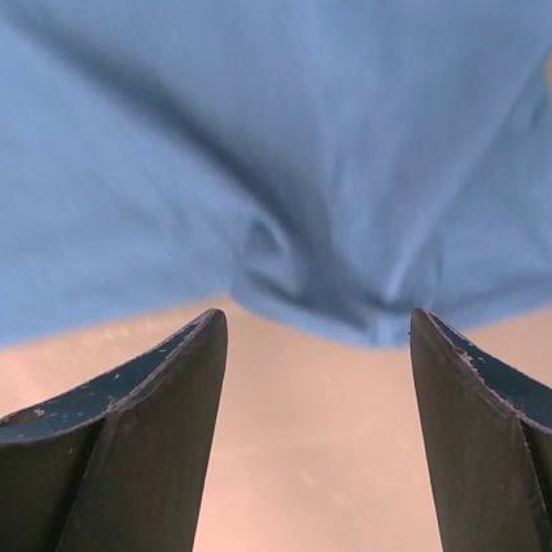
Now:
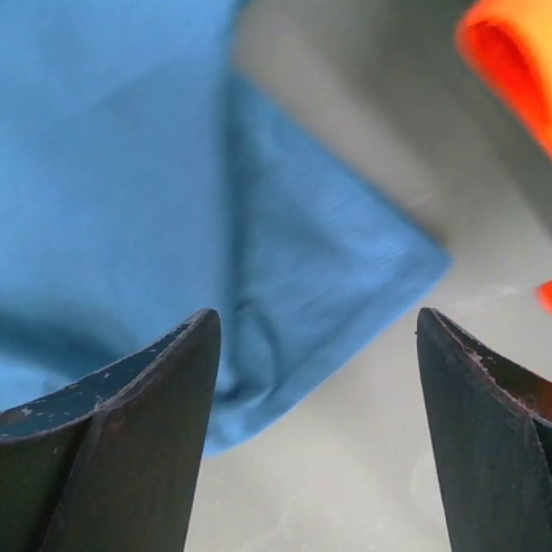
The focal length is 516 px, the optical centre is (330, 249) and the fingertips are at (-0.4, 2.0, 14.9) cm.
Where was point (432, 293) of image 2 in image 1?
out of view
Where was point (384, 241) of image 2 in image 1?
out of view
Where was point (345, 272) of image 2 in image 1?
[525, 249]
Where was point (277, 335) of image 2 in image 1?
[442, 275]
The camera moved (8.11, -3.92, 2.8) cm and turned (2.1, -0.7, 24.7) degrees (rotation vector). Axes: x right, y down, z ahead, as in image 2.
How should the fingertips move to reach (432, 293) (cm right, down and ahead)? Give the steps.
Same point in image 1: out of view, so can't triangulate
Estimated depth ≈ 21.4 cm
Right of the camera = (x − centre x) × depth ÷ focal length = (432 − 330) × 21.4 ÷ 516 = 4.2 cm
Down from the camera = (y − centre y) × depth ÷ focal length = (293 − 249) × 21.4 ÷ 516 = 1.8 cm
From the fingertips = (right, down, depth) − fingertips = (4.2, 1.8, 21.4) − (-0.4, 2.0, 14.9) = (4.6, -0.2, 6.5) cm
Would the fingertips close on that exact spot? no
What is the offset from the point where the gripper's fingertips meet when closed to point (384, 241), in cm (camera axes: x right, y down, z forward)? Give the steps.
Same point in image 1: out of view, so can't triangulate
Estimated depth ≈ 20.7 cm
Right of the camera = (x − centre x) × depth ÷ focal length = (384 − 330) × 20.7 ÷ 516 = 2.2 cm
Down from the camera = (y − centre y) × depth ÷ focal length = (241 − 249) × 20.7 ÷ 516 = -0.3 cm
From the fingertips = (right, down, depth) − fingertips = (2.2, -0.3, 20.7) − (-0.4, 2.0, 14.9) = (2.6, -2.3, 5.8) cm
Would the fingertips close on that exact spot? no
